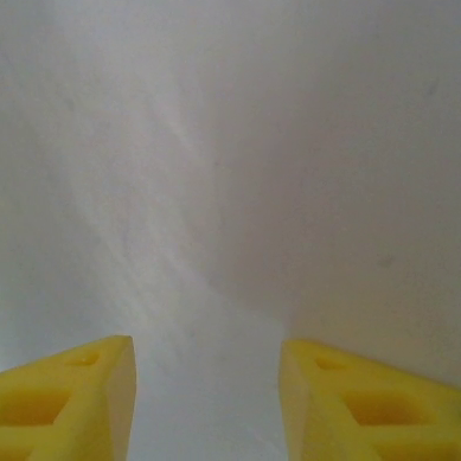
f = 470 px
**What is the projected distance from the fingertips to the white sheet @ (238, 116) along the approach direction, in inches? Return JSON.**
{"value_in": 0.7}

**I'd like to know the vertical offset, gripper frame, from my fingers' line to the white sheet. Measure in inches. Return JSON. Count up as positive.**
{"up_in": 1.8}

